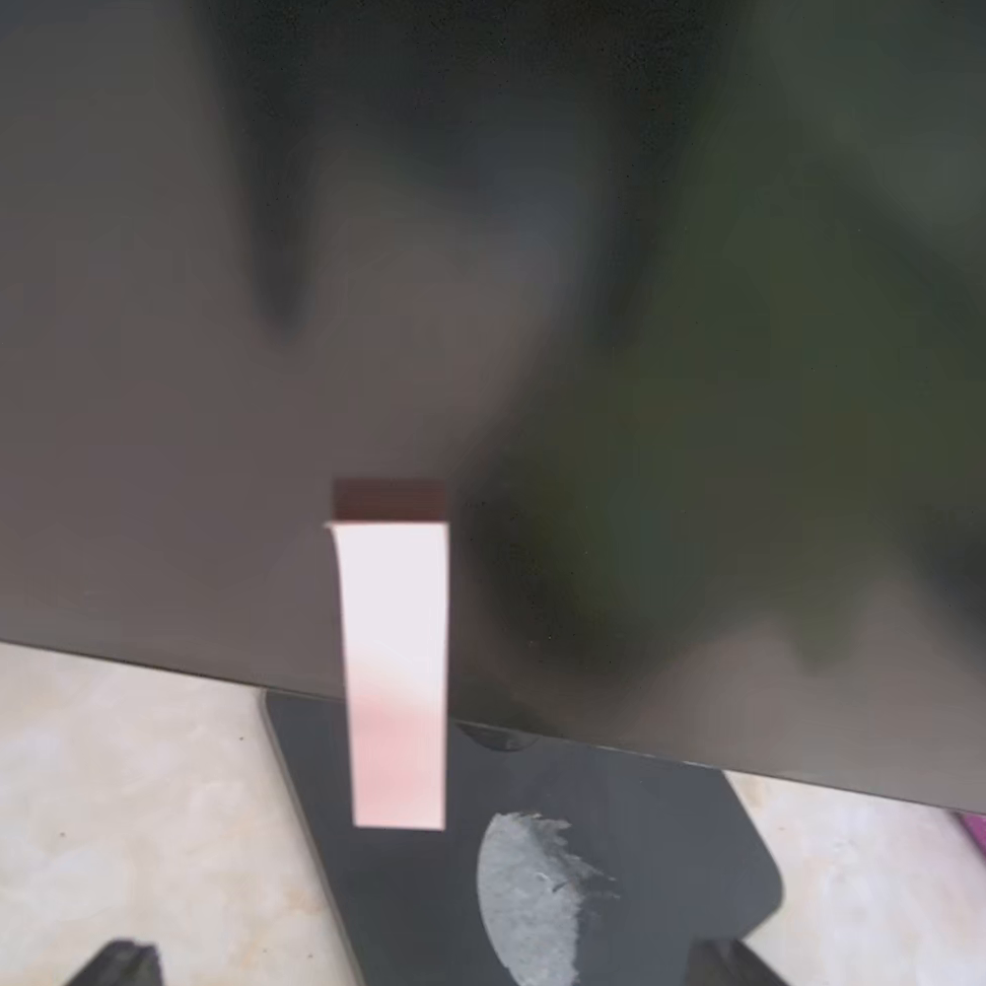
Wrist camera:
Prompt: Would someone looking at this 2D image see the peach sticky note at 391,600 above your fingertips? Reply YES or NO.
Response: YES.

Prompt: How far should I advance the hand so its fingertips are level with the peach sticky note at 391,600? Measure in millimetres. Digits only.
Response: 39

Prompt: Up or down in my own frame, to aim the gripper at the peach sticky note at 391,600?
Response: up

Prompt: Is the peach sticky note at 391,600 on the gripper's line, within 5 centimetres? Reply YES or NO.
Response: YES.

